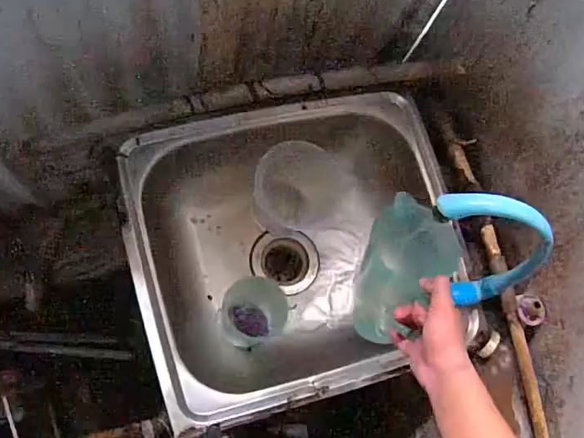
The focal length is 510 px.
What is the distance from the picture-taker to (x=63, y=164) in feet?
2.810

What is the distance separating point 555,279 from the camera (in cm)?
68.9

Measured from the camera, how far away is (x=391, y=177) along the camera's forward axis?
831mm

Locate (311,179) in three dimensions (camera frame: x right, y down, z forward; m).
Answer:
(0.030, -0.063, 0.809)

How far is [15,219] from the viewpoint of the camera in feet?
2.957

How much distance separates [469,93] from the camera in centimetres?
78.7

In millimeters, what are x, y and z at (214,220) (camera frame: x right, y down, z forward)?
(-122, 1, 802)

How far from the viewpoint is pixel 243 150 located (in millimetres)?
794

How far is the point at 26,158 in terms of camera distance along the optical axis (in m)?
0.825

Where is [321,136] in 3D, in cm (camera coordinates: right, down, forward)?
(4.6, -13.1, 79.1)

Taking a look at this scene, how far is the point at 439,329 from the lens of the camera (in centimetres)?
50.1

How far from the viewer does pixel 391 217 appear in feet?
2.055
